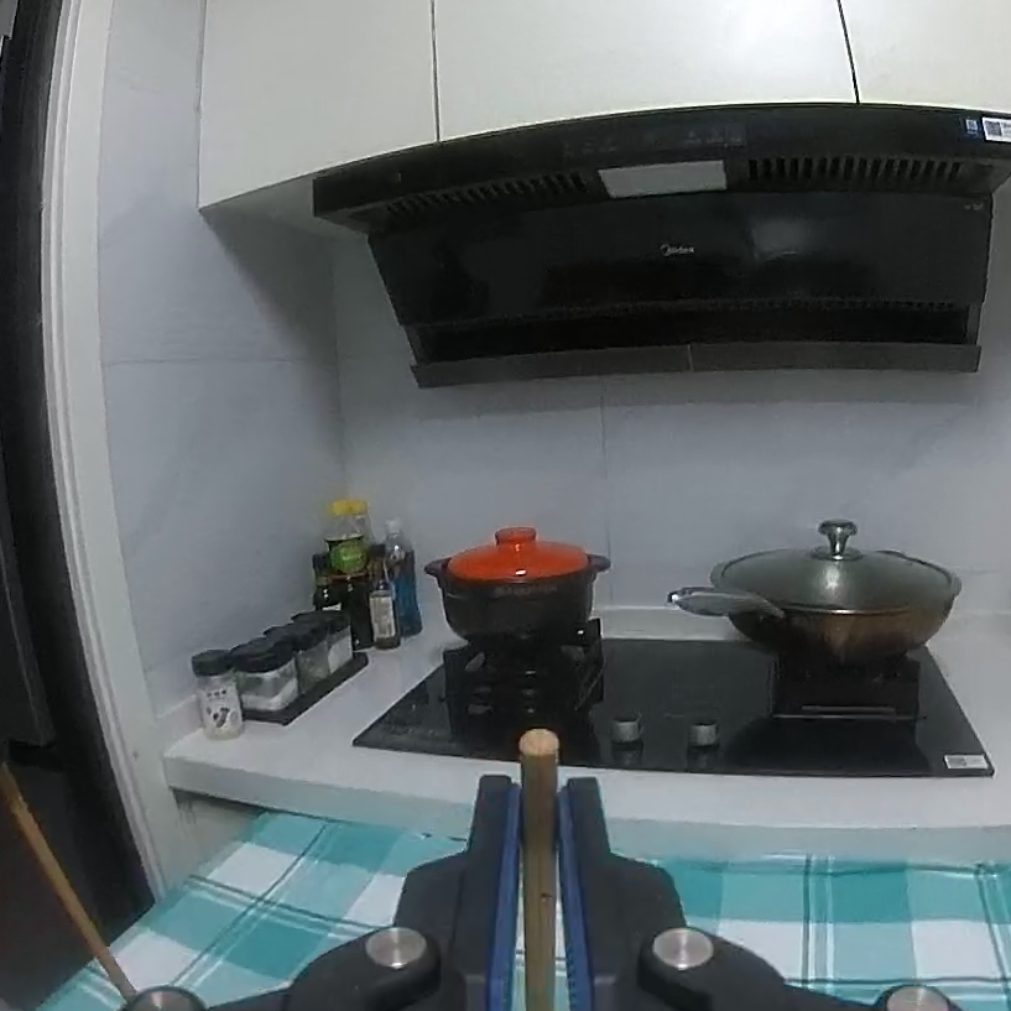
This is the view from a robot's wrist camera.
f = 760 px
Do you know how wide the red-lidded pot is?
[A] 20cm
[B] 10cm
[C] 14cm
A
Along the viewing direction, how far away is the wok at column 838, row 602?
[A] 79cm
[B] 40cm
A
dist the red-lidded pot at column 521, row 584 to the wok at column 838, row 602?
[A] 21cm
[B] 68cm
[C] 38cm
C
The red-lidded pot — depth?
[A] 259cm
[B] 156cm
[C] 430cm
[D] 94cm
D
